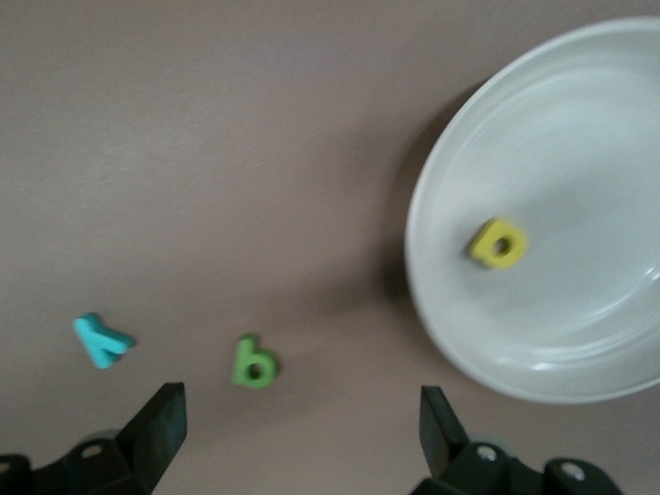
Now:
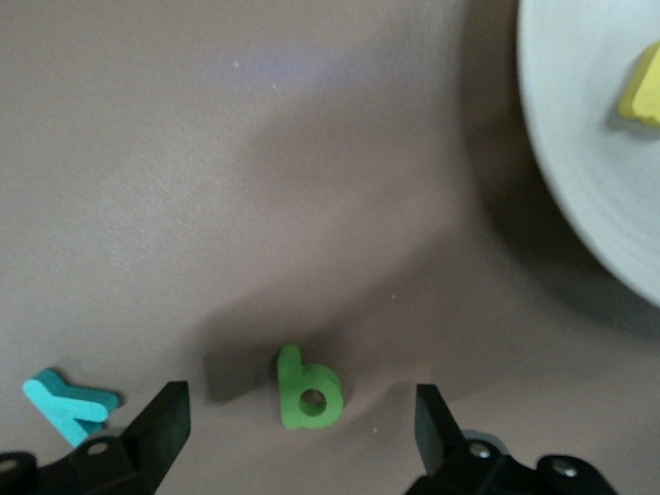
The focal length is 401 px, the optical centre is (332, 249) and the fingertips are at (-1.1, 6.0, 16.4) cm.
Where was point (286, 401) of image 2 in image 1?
[237, 368]
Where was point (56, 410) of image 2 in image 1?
[91, 341]
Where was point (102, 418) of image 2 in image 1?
[121, 351]
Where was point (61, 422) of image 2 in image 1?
[92, 349]
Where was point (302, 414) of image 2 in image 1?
[245, 377]
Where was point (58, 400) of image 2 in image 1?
[94, 335]
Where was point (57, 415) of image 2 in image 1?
[91, 344]
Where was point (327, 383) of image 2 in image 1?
[266, 362]
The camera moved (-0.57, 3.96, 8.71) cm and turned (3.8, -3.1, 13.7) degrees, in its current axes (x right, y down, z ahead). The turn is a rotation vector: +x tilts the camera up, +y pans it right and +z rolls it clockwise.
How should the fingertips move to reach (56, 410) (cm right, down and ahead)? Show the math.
Match in image 1: (91, 341)
Lens distortion: small
Without the rotation = (91, 341) rotated by (-3.8, 3.1, -13.7) degrees = (146, 418)
Disparity in x = 146 − 56 = 90 px
Pixels from centre = 146 − 332 = -186 px
Depth = (focal length × move right − pixels from centre × move ahead) / disparity = (401 × (-0.57) − (-186) × 8.71) / 90 = (-228.57 − (-1620.06)) / 90 = 1391.49 / 90 = 15.5 cm
Right of the camera ≈ -10.9 cm
Down from the camera ≈ 6.3 cm
From the fingertips = (right, down, depth) − fingertips = (-10.9, 6.3, 15.5) − (-1.1, 6.0, 16.4) = (-9.8, 0.3, -0.9) cm
If I closed now, would that point be between the fingertips? no
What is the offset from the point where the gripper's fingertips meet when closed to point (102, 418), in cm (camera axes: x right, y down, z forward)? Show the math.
Match in image 1: (121, 351)
Lens distortion: small
Without the rotation = (121, 351) rotated by (-3.8, 3.1, -13.7) degrees = (176, 422)
Disparity in x = 176 − 102 = 74 px
Pixels from centre = 176 − 332 = -156 px
Depth = (focal length × move right − pixels from centre × move ahead) / disparity = (401 × (-0.57) − (-156) × 8.71) / 74 = (-228.57 − (-1358.76)) / 74 = 1130.19 / 74 = 15.3 cm
Right of the camera = (x − centre x) × depth / focal length = (102 − 332) × 15.3 / 401 = -8.8 cm
Down from the camera = (y − centre y) × depth / focal length = (418 − 249) × 15.3 / 401 = 6.4 cm
From the fingertips = (right, down, depth) − fingertips = (-8.8, 6.4, 15.3) − (-1.1, 6.0, 16.4) = (-7.7, 0.4, -1.1) cm
If I closed now, would that point be between the fingertips? no
